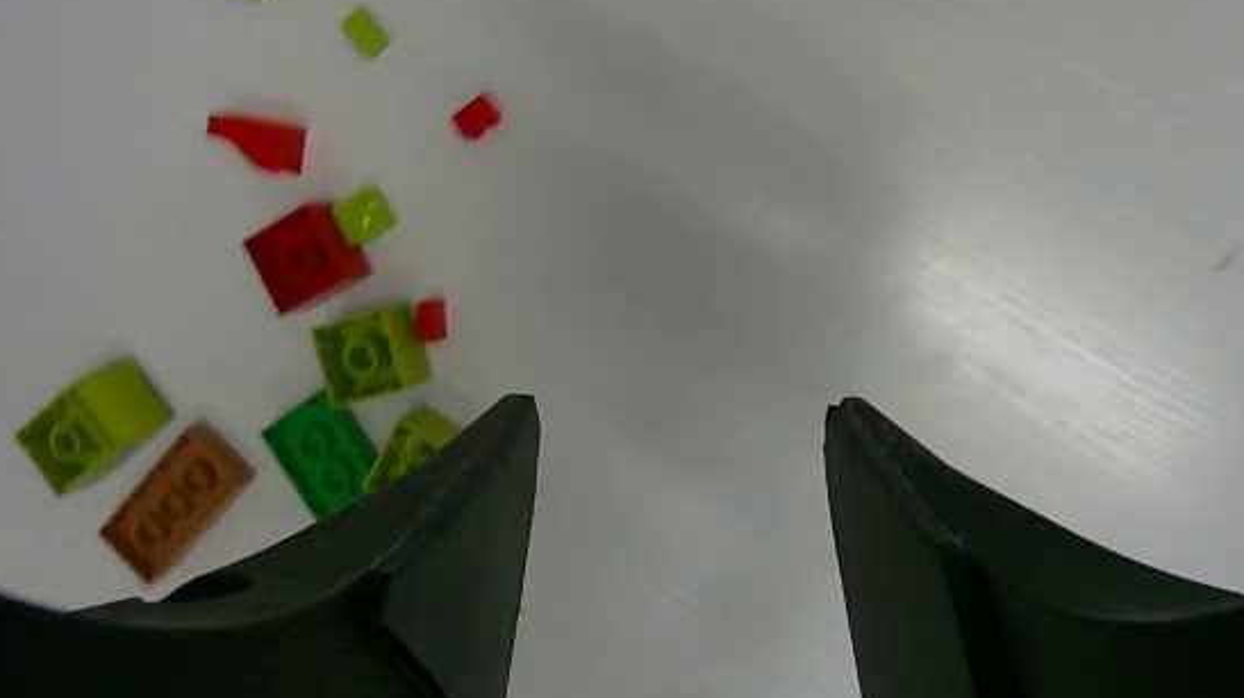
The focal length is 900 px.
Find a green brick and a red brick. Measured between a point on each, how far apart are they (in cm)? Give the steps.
Green brick: at (319, 451), depth ≈ 34.9 cm
Red brick: at (305, 255), depth ≈ 32.9 cm
Difference in the image plane ≈ 7.6 cm
Depth difference = 34.9 - 32.9 = 2.0 cm
Total distance = √(difference in the image plane² + depth difference²) = √(7.6² + 2.0²) = 7.9 cm
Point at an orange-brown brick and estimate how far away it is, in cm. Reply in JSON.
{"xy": [178, 501], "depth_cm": 35.7}
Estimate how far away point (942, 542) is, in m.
0.086
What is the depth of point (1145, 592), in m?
0.069
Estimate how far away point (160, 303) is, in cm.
36.2
